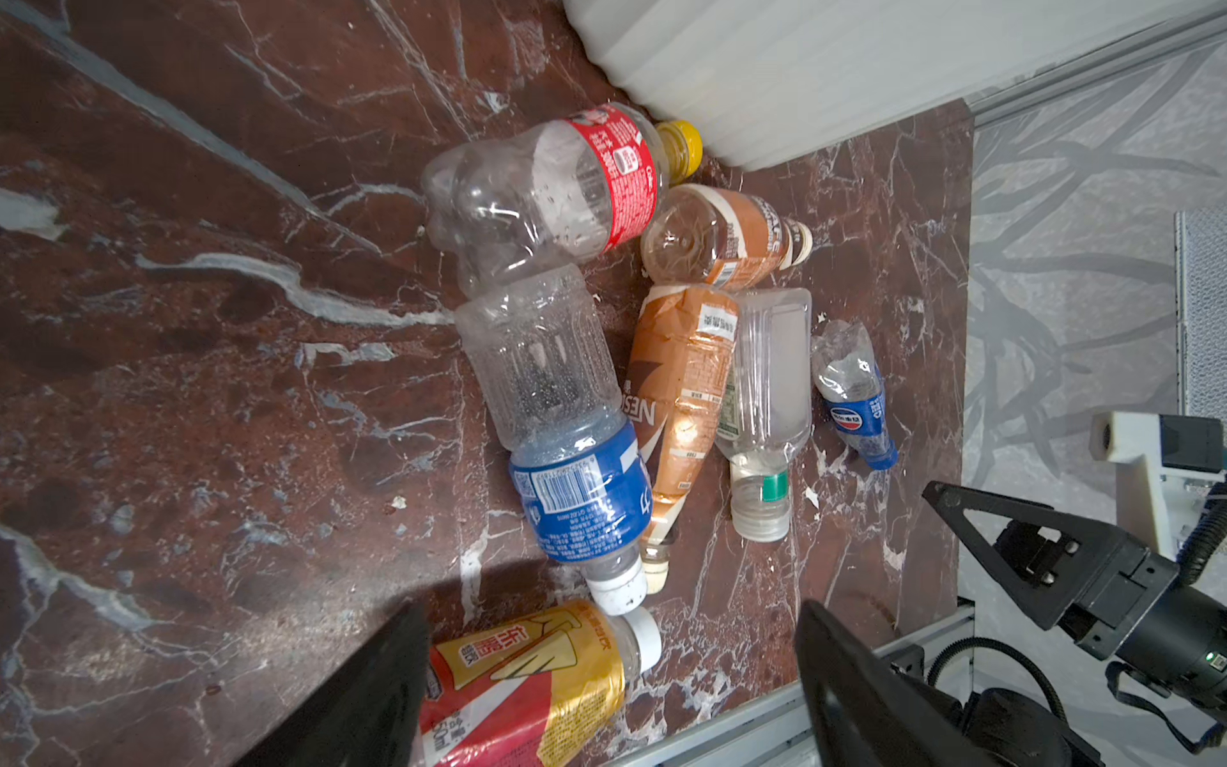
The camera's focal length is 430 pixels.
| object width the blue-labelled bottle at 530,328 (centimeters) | 5.9 |
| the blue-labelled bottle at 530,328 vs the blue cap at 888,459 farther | blue cap |
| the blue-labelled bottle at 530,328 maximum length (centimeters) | 15.8 |
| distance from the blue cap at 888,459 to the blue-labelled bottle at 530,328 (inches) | 16.0 |
